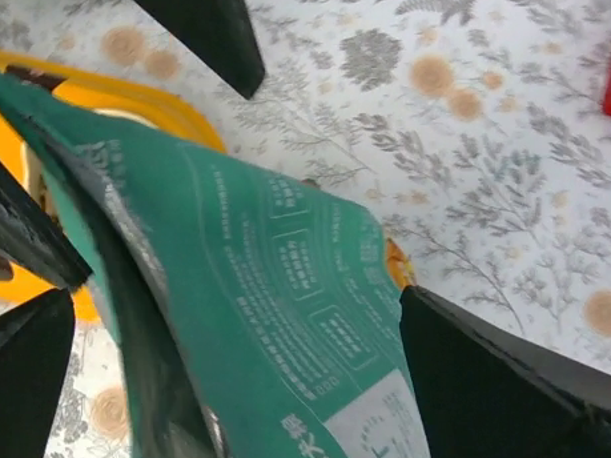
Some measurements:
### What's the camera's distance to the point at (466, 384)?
11.0 centimetres

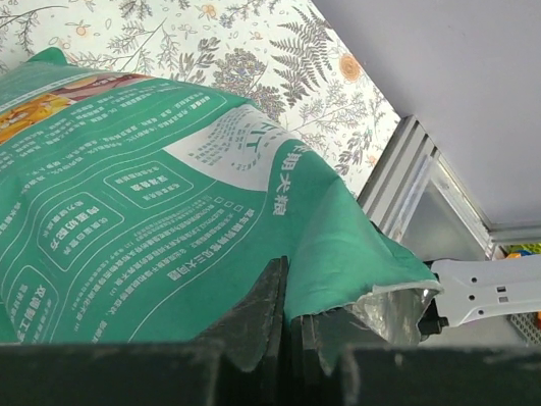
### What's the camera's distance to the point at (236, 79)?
53.7 centimetres

